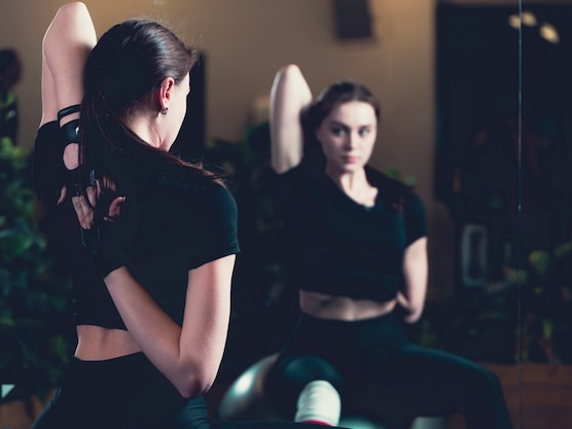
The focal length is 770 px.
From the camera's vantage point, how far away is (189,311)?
1.71 meters

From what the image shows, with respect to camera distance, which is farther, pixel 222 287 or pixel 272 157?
pixel 272 157

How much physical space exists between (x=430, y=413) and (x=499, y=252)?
0.59m

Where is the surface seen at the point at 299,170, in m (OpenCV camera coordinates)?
(0.04, -0.14, 2.44)

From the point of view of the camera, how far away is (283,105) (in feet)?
7.91

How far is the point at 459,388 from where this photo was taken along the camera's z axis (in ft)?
8.01

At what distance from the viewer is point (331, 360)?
2410 mm

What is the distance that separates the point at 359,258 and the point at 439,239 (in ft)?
0.99

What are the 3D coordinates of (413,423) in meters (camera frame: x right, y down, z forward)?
(0.40, 0.65, 2.41)

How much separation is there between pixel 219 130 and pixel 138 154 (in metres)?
0.56

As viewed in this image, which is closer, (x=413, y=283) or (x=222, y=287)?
(x=222, y=287)

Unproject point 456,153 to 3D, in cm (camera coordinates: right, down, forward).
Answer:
(56, -20, 255)

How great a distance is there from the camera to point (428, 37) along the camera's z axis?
8.24ft

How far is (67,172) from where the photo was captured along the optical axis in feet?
6.26

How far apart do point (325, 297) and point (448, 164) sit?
0.60 metres

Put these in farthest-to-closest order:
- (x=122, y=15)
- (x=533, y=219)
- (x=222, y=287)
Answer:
(x=533, y=219) > (x=122, y=15) > (x=222, y=287)

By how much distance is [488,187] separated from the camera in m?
2.59

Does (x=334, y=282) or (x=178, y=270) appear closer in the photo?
(x=178, y=270)

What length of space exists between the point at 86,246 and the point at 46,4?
810mm

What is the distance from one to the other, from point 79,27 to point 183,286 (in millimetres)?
720

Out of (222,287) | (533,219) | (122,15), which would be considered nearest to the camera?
(222,287)

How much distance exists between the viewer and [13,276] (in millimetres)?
2459

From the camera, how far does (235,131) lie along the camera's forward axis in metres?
2.42
